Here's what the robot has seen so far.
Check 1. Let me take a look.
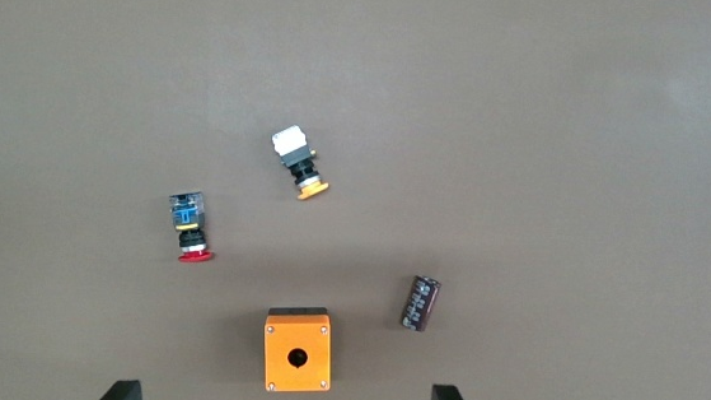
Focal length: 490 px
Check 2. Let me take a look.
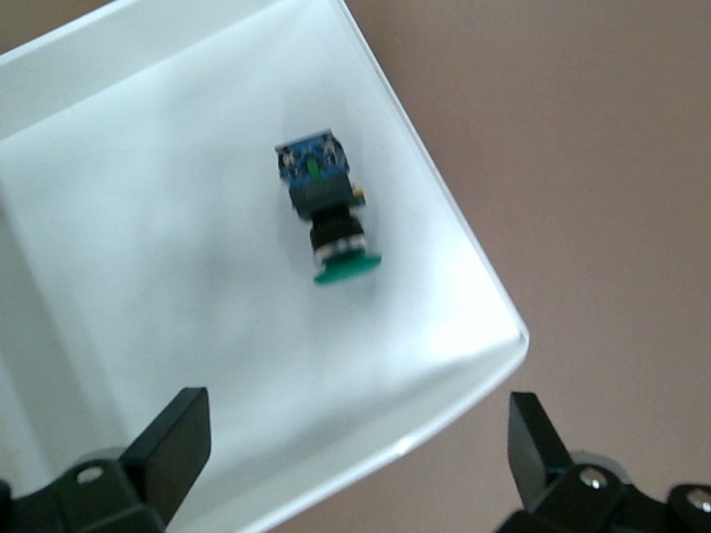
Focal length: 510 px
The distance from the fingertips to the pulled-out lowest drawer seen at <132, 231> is 22.6 cm.
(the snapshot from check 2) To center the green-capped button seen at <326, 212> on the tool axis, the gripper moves 2.8 cm to the left and 4.8 cm up.
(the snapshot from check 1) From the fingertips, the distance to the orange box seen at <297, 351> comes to 40.2 cm.
